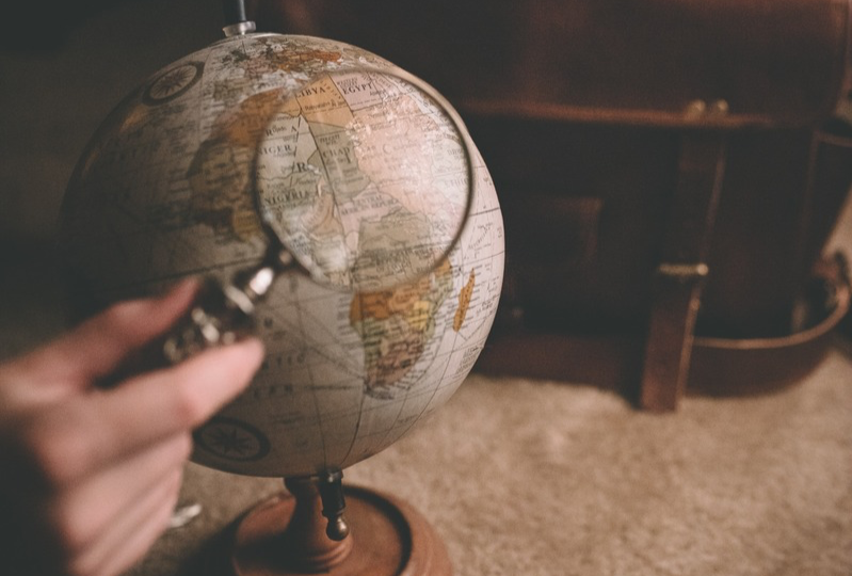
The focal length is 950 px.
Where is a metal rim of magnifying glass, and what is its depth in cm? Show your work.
Position in the image: (464, 146)
Endpoints: (283, 259), (460, 114)
Size in the image = sqrt((460 - 283)^2 + (259 - 114)^2) = 229 px
Physical size: about 8.6 cm
Depth = focal length * physical size / size in the image = 950 * 8.6 / 229 = 35.7 cm
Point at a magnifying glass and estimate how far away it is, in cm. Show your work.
Position in the image: (344, 193)
Endpoints: (170, 360), (443, 97)
Size in the image = sqrt((443 - 170)^2 + (360 - 97)^2) = 379 px
Physical size: about 13.9 cm
Depth = focal length * physical size / size in the image = 950 * 13.9 / 379 = 34.8 cm
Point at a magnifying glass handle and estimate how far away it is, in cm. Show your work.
Position in the image: (225, 308)
Endpoints: (166, 360), (289, 253)
Size in the image = sqrt((289 - 166)^2 + (360 - 253)^2) = 163 px
Physical size: about 5.1 cm
Depth = focal length * physical size / size in the image = 950 * 5.1 / 163 = 29.7 cm
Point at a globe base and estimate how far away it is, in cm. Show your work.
Position in the image: (353, 555)
Endpoints: (236, 536), (443, 544)
Size in the image = sqrt((443 - 236)^2 + (544 - 536)^2) = 207 px
Physical size: about 10.3 cm
Depth = focal length * physical size / size in the image = 950 * 10.3 / 207 = 47.3 cm
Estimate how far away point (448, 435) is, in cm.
62.3
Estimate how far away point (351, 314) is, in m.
0.342
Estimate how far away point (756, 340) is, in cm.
65.6
